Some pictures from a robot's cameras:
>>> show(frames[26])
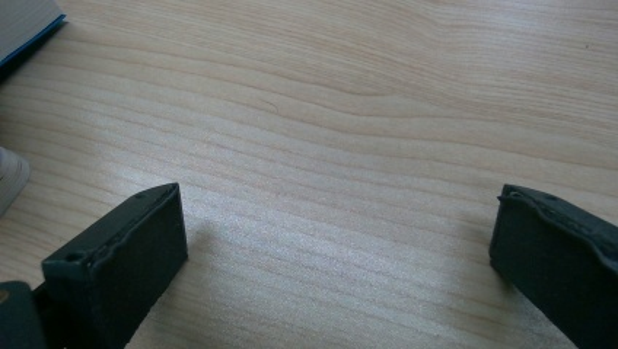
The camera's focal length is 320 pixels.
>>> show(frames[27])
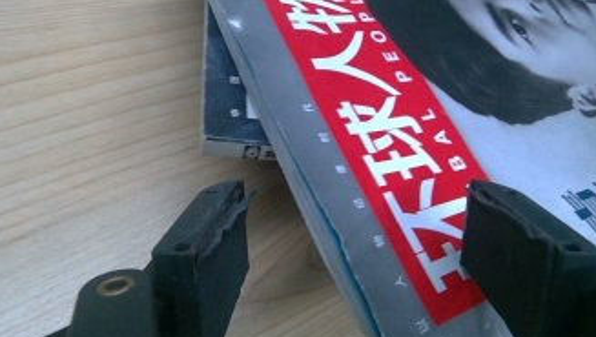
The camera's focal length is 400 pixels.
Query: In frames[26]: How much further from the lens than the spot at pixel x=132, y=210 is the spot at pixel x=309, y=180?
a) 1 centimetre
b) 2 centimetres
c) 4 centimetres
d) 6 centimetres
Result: c
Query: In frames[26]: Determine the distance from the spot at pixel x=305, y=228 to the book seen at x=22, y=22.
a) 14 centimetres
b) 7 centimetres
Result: a
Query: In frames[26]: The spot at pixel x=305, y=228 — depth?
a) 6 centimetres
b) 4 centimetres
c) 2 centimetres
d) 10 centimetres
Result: d
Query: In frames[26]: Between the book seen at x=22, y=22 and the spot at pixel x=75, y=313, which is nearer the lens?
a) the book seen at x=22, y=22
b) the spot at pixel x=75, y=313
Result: b
